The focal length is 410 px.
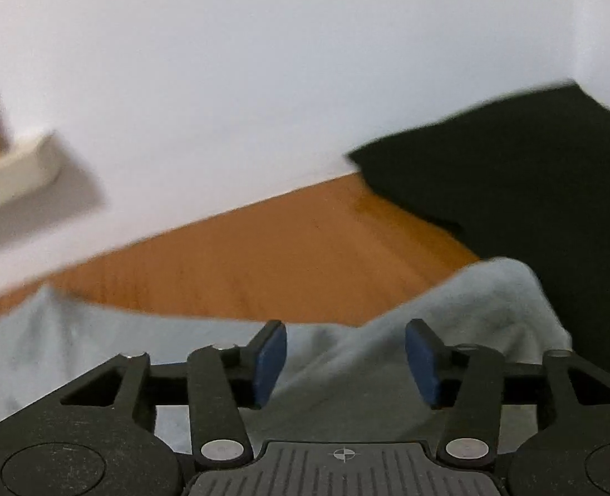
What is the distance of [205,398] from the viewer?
0.07 meters

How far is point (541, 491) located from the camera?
4.3 centimetres

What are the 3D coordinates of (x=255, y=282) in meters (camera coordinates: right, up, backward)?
(-0.031, -0.022, -0.263)

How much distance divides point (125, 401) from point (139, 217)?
0.30 m

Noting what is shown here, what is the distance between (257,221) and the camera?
1.060 feet

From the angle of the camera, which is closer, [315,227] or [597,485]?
[597,485]

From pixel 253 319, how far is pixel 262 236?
0.09 m

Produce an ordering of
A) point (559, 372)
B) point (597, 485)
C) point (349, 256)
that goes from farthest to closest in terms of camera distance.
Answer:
point (349, 256) > point (559, 372) > point (597, 485)

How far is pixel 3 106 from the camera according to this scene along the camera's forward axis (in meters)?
0.25

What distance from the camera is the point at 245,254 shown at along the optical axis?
291mm

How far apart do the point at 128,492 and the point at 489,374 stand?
0.238ft

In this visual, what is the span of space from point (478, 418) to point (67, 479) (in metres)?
0.07

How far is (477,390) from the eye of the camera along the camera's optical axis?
0.07 m

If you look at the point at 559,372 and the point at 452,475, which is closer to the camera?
the point at 452,475

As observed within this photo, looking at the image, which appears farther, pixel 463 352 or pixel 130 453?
pixel 463 352

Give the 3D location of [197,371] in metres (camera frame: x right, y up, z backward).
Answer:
(-0.024, -0.027, -0.086)

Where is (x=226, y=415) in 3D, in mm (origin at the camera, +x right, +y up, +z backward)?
(-14, -30, -69)

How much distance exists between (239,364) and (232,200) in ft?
0.94

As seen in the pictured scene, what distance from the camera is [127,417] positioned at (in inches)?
2.62

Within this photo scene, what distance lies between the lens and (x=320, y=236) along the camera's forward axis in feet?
0.96

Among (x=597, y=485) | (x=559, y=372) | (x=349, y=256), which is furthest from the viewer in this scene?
(x=349, y=256)

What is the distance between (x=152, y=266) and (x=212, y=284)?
64 millimetres

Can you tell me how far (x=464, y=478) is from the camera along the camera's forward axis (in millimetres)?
49
